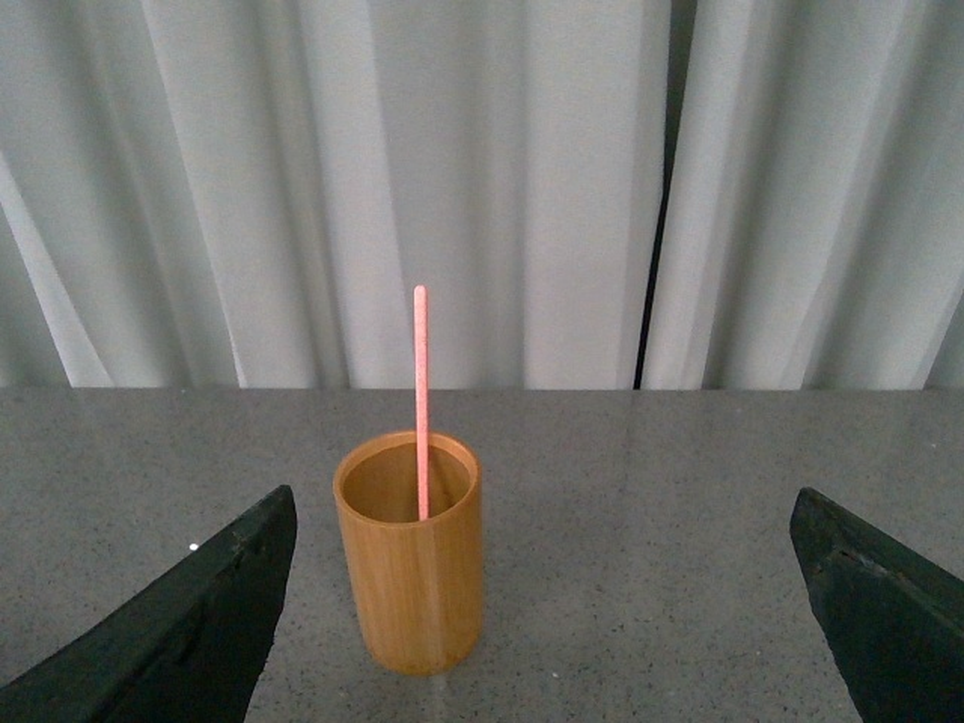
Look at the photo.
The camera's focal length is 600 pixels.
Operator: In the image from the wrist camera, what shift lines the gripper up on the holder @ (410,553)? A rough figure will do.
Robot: It needs 5 centimetres left and 17 centimetres down.
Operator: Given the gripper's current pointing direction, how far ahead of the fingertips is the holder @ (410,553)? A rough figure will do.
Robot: 14 centimetres more.
